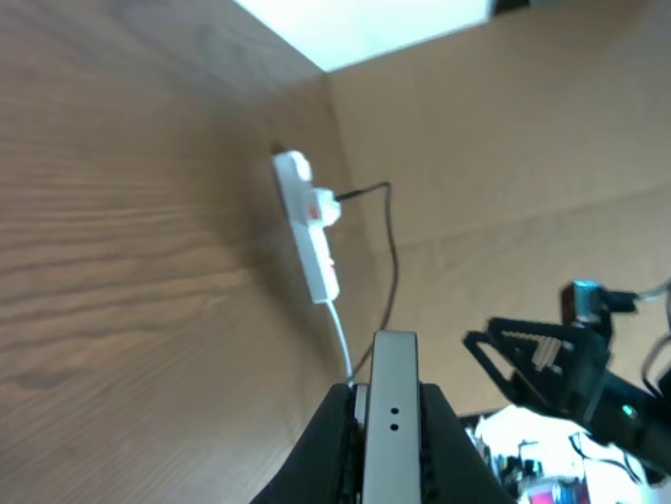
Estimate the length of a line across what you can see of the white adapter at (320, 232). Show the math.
Actual size: about 20.1 cm
Edges: (296, 152), (338, 292)
Size in pixels = sqrt((338 - 296)^2 + (292 - 152)^2) = 146 px
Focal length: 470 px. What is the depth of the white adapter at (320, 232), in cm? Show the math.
Depth = focal length * actual size / size in pixels = 470 * 20.1 / 146 = 64.7 cm
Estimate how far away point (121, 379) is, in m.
0.29
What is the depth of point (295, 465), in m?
0.06
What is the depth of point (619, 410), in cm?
38.8
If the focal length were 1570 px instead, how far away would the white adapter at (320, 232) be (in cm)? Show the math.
Depth = focal length * actual size / size in pixels = 1570 * 20.1 / 146 = 216.1 cm
